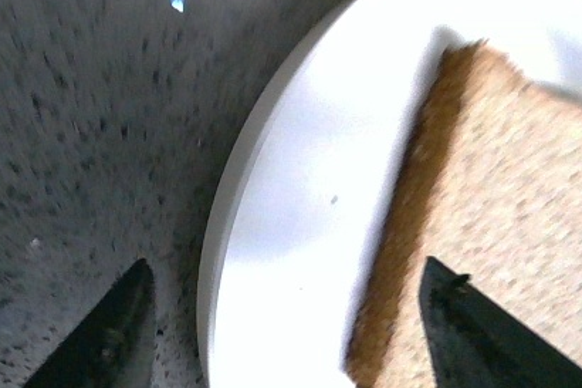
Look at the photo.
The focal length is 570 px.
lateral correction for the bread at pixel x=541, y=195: Right
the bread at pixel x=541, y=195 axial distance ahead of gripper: 7.5 centimetres
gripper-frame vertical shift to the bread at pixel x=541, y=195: 3.0 centimetres down
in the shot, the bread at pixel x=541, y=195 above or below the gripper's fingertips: Above
